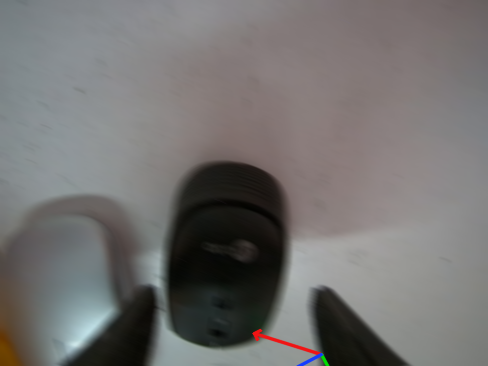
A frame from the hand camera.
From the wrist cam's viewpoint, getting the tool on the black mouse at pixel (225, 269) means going up.
